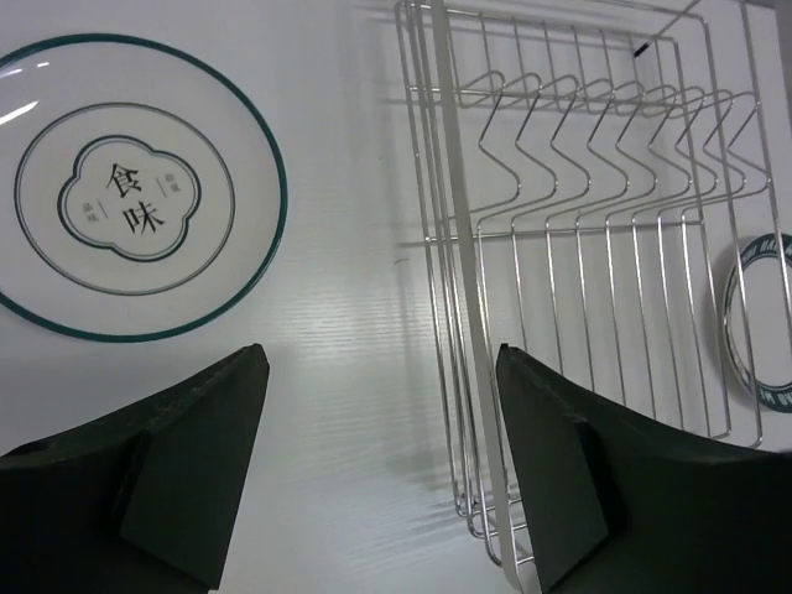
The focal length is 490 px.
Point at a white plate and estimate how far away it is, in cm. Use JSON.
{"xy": [144, 176], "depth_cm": 29.3}
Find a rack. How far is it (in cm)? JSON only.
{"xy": [595, 188], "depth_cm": 42.1}
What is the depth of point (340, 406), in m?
0.328
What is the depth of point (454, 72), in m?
0.378
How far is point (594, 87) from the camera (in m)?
0.431
